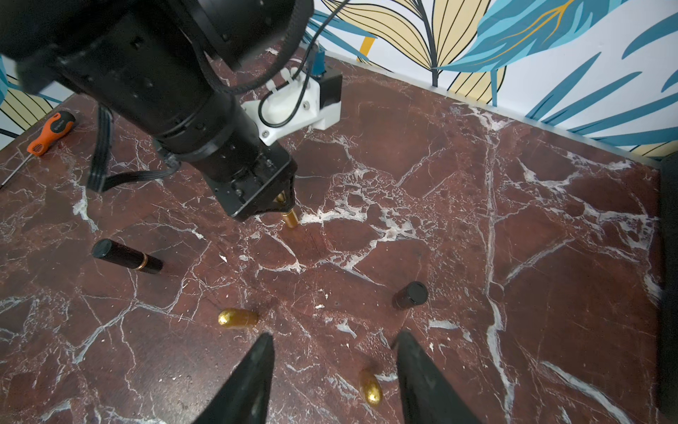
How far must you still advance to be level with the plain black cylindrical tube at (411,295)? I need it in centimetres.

About 10.2cm.

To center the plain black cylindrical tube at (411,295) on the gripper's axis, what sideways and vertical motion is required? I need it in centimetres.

The sideways and vertical offset from the gripper's axis to the plain black cylindrical tube at (411,295) is 7.2cm to the right and 7.8cm down.

